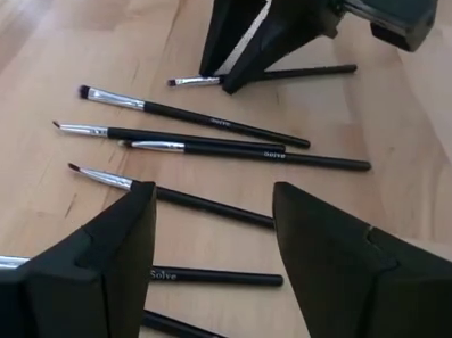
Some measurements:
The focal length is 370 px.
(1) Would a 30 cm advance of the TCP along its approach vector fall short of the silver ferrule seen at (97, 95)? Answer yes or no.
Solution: No
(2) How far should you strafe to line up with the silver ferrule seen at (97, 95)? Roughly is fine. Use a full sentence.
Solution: Laterally, the silver ferrule seen at (97, 95) lies away from the gripper tips by 7 cm to the left.
